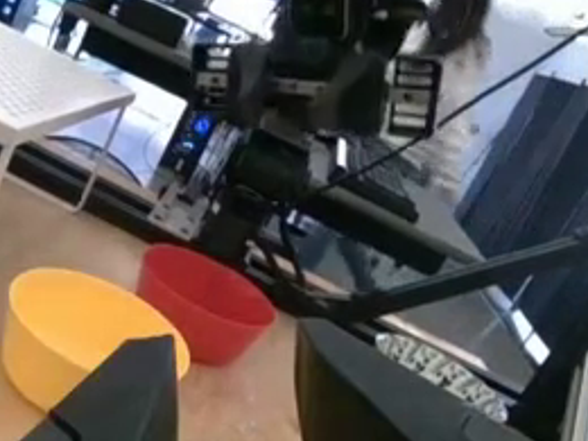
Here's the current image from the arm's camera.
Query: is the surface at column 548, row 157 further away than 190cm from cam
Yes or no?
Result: Yes
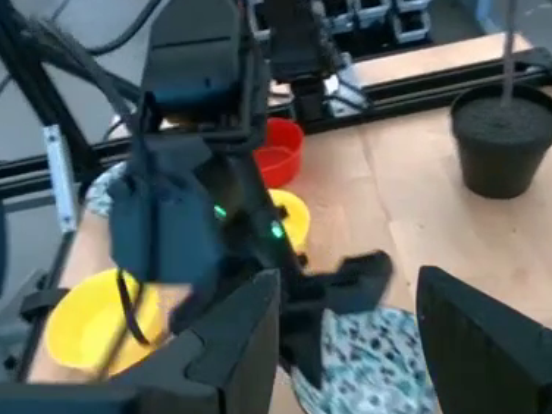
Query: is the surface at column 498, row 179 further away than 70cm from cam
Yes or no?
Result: No
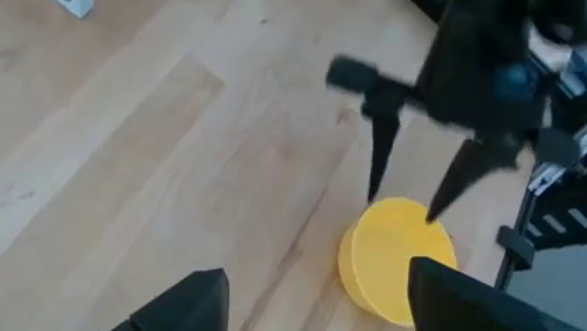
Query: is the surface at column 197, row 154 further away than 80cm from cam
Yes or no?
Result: No
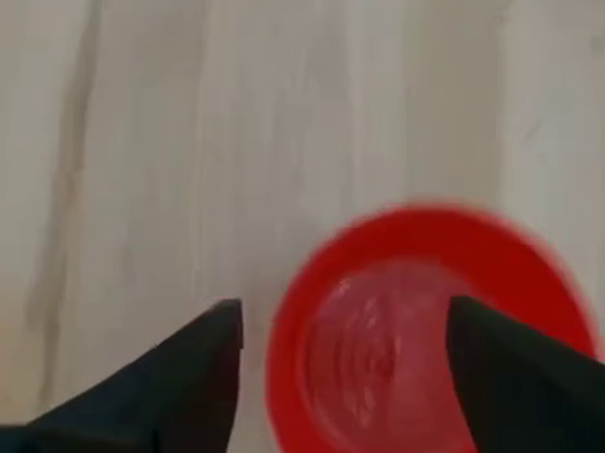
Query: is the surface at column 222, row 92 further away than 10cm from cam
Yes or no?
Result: Yes
